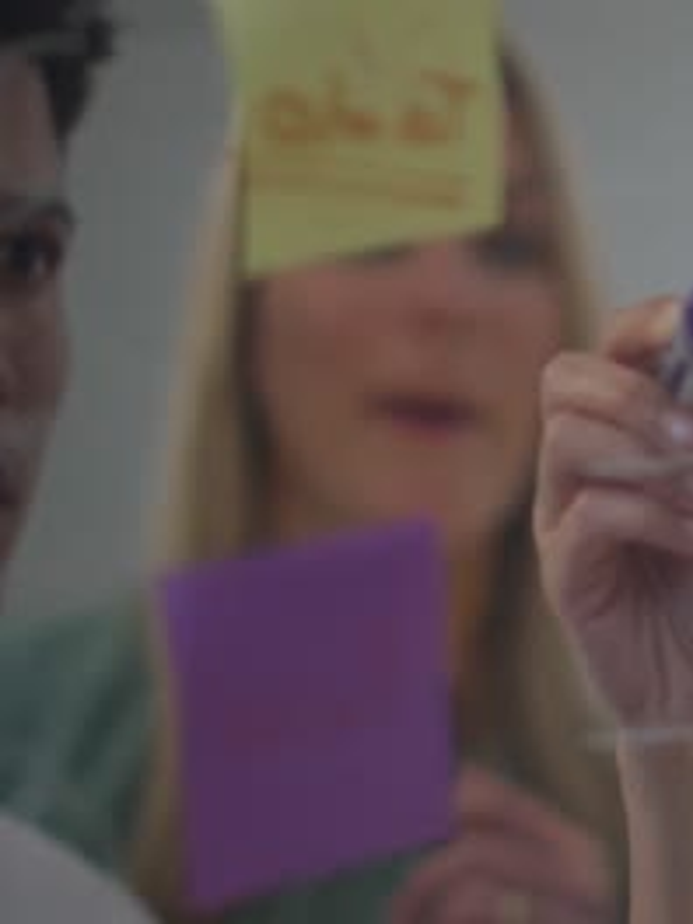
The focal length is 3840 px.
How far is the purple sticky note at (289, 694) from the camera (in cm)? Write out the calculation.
Edges: (306, 543), (306, 880)
Real size ≈ 9.7 cm
Apparent size = 880 − 543 = 337 px
Depth = focal length × real size ÷ apparent size = 3840 × 9.7 ÷ 337 = 110.5 cm
